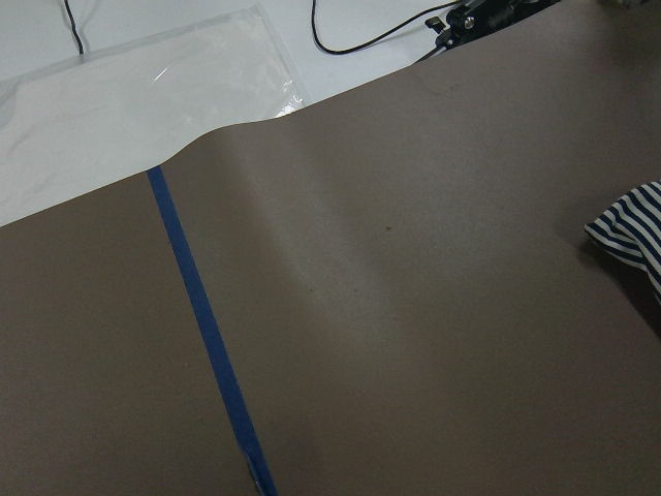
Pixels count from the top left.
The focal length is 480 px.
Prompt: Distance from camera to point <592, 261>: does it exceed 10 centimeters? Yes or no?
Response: Yes

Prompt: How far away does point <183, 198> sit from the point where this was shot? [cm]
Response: Around 31.7 centimeters

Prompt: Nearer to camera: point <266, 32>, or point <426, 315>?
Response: Point <426, 315>

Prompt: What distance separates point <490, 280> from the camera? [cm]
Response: Around 27.5 centimeters

